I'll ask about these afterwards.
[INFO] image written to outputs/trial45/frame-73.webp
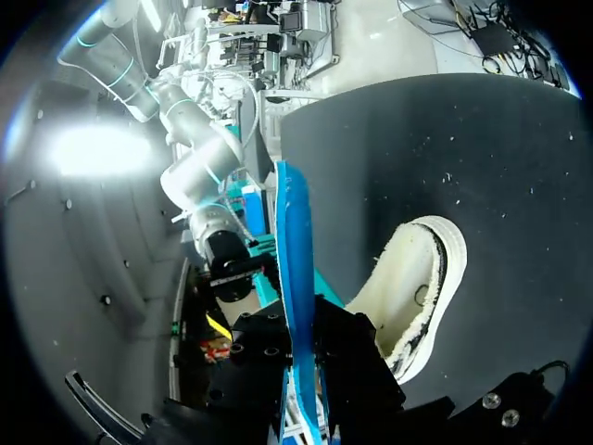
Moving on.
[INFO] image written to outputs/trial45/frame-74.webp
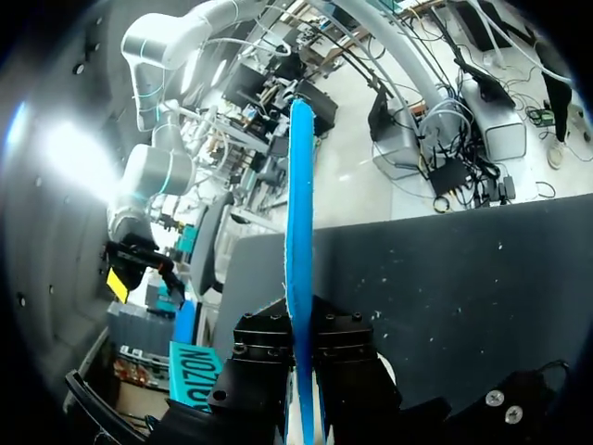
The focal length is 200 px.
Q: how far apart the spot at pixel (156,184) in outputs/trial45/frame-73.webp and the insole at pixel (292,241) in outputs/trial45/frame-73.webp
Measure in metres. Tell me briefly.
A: Around 5.11 m.
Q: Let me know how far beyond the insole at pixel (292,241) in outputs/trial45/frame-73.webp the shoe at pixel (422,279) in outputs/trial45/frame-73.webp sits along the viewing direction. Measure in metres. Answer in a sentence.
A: That's about 0.11 m.
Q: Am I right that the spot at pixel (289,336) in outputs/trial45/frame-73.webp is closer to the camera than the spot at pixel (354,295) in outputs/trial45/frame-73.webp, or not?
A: Yep
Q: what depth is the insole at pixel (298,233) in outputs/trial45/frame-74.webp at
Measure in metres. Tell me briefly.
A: Approximately 0.08 m.
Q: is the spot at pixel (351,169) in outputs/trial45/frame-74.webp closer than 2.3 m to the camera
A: Yep
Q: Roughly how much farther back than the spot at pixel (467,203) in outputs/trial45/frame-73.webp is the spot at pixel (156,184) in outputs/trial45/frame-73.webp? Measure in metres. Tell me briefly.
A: Around 3.53 m, I think.
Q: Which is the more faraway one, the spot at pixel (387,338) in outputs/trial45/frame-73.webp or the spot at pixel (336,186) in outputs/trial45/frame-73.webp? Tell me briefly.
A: The spot at pixel (336,186) in outputs/trial45/frame-73.webp, by depth.
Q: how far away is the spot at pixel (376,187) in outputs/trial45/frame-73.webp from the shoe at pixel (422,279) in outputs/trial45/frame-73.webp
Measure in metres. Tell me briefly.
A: 0.13 m
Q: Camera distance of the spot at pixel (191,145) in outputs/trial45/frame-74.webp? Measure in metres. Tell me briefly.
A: Looks like 1.38 m.
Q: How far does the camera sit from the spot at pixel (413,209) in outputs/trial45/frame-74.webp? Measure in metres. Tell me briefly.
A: Estimated at 0.83 m.
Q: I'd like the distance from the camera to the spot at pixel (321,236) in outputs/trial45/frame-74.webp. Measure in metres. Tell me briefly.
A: Approximately 0.30 m.
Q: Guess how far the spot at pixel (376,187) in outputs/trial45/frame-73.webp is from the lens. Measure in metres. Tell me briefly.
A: Approximately 0.25 m.
